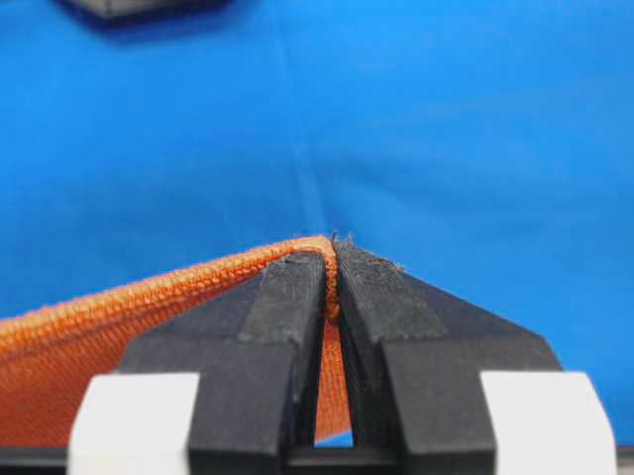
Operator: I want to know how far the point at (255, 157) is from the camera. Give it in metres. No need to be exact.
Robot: 0.37
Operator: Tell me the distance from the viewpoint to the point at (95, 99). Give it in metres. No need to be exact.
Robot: 0.40
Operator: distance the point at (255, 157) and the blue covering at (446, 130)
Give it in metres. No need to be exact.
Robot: 0.11
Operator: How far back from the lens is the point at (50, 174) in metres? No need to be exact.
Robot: 0.38
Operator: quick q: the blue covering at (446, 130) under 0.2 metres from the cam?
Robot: no
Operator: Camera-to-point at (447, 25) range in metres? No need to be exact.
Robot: 0.40
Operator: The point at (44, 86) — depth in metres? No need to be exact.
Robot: 0.42
